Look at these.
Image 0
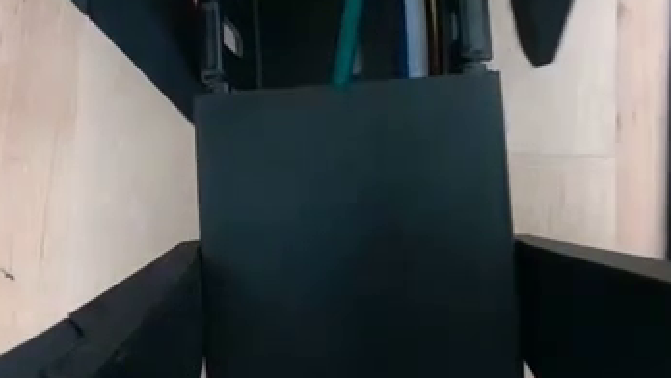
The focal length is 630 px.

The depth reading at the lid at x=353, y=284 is 10.2cm.
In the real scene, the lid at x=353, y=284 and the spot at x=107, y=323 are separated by 4.1cm, point to point.
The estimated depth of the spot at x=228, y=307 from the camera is 10.3cm.
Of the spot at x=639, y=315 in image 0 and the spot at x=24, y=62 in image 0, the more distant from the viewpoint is the spot at x=24, y=62 in image 0.
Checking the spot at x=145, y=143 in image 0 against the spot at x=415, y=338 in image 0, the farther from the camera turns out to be the spot at x=145, y=143 in image 0.
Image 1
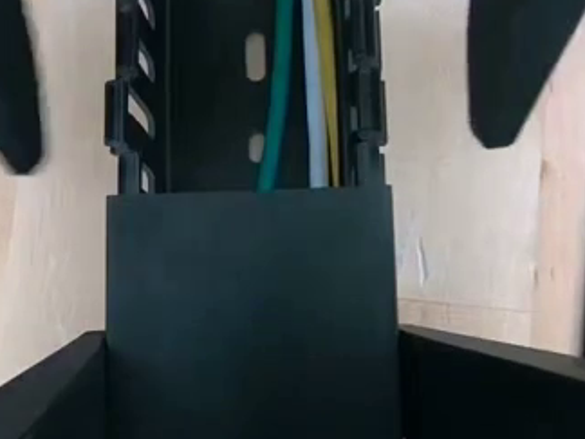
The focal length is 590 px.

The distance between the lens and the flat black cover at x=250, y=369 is 9.7cm.
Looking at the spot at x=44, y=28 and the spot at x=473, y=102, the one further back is the spot at x=44, y=28.
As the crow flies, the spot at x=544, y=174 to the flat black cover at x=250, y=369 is 9.8cm.
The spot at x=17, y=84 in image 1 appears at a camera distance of 9.5cm.
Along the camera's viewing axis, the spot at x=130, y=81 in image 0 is 15.8cm out.
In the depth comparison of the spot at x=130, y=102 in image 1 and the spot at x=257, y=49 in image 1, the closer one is the spot at x=130, y=102 in image 1.
